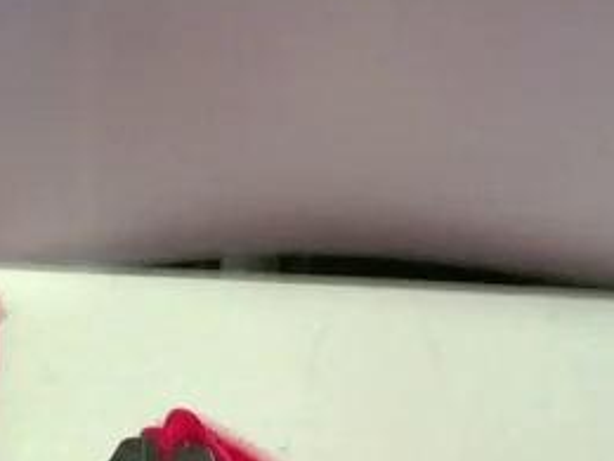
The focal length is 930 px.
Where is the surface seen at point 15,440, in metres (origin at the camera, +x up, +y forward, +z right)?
(-0.159, 0.675, -0.222)

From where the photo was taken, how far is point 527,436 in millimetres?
786

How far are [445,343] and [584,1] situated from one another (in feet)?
0.994

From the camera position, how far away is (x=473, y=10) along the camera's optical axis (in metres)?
0.678

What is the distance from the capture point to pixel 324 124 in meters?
0.745

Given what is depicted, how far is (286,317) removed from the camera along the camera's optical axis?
81.1 cm

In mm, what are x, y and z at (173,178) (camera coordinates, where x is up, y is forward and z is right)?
(42, 767, -110)

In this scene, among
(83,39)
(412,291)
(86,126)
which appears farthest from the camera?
(412,291)

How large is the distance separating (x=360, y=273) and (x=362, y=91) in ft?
0.705

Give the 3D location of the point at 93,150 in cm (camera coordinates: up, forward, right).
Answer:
(6.3, 73.1, -16.9)

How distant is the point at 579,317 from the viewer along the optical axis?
34.97 inches

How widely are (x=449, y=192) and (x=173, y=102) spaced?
25.4cm

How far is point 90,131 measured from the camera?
0.716m

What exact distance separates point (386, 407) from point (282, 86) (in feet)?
0.898

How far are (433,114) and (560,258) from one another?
0.773 feet

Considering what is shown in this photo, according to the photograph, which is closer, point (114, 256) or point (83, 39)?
point (83, 39)

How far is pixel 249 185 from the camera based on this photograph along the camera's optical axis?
0.786 m

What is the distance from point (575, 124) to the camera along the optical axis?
0.768 meters

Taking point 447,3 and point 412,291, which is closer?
point 447,3

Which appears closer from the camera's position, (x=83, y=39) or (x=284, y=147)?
(x=83, y=39)

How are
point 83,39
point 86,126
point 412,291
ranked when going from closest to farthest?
1. point 83,39
2. point 86,126
3. point 412,291

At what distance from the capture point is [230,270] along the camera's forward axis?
0.850 metres

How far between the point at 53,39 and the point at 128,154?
0.399 feet
